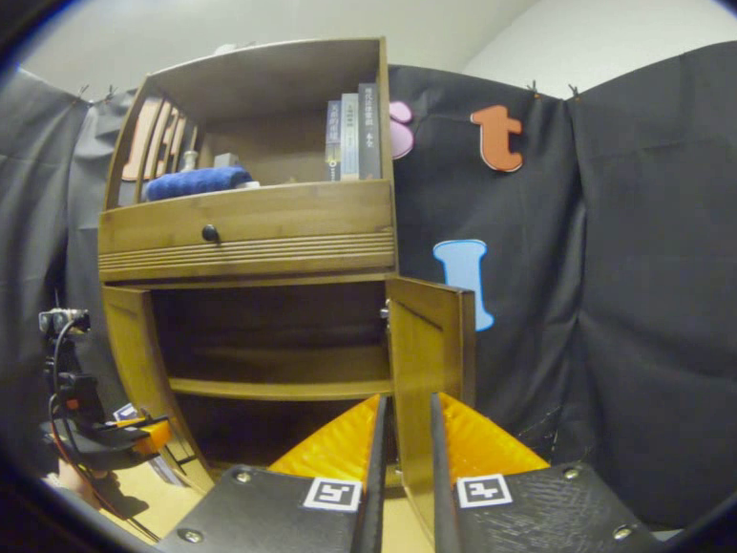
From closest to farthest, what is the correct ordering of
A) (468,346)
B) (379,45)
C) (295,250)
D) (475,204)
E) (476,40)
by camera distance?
(468,346) → (295,250) → (379,45) → (475,204) → (476,40)

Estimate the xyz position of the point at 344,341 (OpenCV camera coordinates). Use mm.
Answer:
(-65, 191, 784)

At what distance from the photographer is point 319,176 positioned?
0.84 m

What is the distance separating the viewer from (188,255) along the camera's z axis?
0.43 m

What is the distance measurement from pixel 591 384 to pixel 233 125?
5.124ft

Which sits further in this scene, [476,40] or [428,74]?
[476,40]

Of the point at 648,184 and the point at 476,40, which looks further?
the point at 476,40

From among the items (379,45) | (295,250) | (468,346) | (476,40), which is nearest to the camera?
(468,346)

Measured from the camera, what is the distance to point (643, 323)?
0.59m

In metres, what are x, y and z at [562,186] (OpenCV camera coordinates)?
(0.667, -0.356, 0.874)

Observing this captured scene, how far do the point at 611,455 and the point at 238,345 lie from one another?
124.2 cm

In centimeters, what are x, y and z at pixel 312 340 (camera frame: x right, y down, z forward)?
(-14.9, 18.9, 78.4)

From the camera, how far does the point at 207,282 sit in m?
0.44

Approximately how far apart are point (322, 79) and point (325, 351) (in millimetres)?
808

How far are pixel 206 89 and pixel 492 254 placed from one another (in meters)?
1.02

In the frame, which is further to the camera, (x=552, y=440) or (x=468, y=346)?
(x=552, y=440)

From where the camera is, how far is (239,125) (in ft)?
2.75

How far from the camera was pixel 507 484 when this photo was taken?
60 mm

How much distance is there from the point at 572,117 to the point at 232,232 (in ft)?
4.17

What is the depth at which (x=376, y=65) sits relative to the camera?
2.043ft

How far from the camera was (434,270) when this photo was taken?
0.87 metres

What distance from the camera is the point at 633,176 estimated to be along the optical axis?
629 mm

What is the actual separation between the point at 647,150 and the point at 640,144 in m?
0.04
